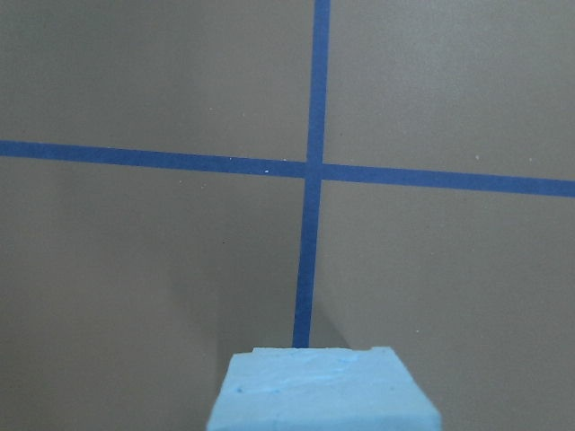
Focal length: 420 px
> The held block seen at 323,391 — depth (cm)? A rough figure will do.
15
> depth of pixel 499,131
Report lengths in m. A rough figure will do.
0.25
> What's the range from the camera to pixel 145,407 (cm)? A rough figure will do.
25
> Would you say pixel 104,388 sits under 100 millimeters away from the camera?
nope
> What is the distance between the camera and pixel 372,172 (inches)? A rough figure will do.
10
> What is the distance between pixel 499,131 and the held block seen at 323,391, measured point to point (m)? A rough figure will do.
0.19
